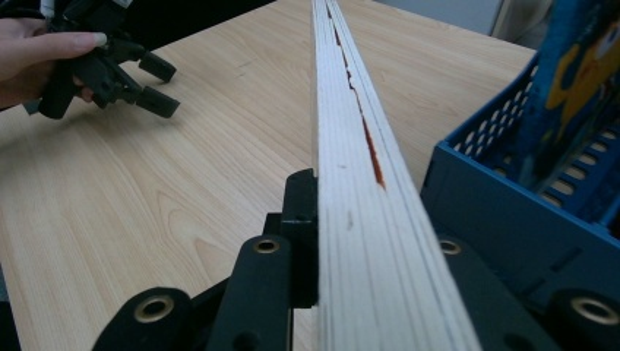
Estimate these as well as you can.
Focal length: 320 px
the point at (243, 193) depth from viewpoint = 289 millimeters
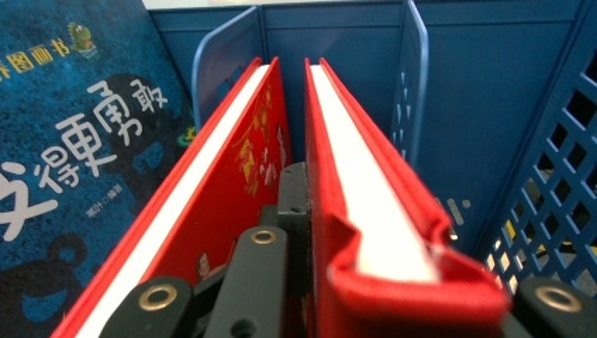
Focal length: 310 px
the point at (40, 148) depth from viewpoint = 129 millimeters
